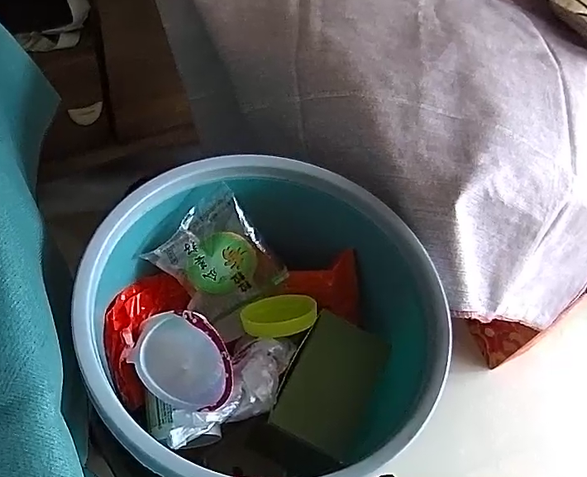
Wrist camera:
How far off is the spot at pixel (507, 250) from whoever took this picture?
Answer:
Approximately 0.394 meters.
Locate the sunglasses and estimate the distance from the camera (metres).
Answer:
No sunglasses in view.
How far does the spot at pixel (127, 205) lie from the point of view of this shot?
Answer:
Approximately 0.319 meters.
